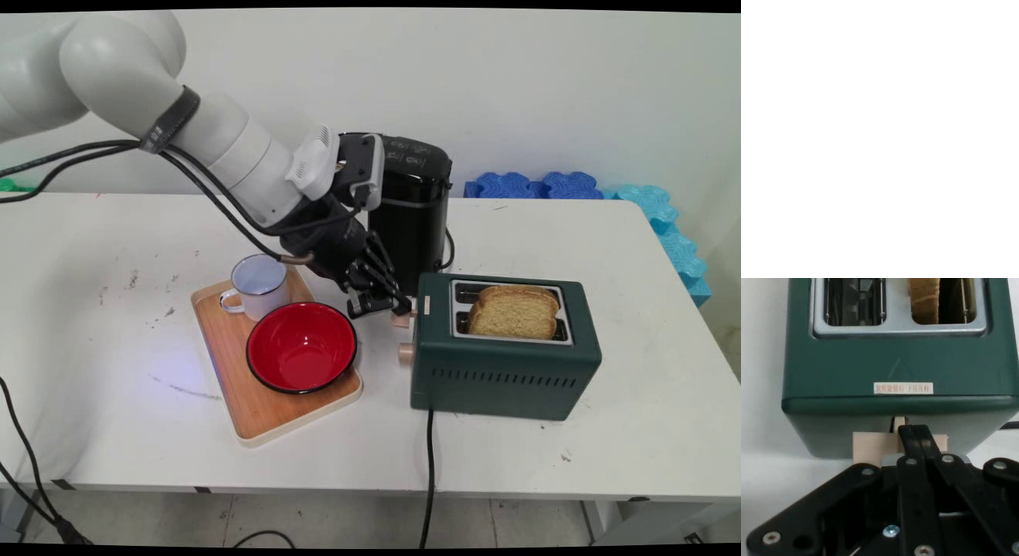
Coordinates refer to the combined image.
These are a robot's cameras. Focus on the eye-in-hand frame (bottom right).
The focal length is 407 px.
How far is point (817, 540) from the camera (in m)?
0.107
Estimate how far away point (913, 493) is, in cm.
12.1
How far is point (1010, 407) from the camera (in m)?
0.210
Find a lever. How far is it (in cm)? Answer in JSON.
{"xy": [868, 445], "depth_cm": 21.4}
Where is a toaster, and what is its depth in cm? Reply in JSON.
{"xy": [902, 367], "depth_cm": 21.2}
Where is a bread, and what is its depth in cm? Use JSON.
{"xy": [922, 279], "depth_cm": 21.8}
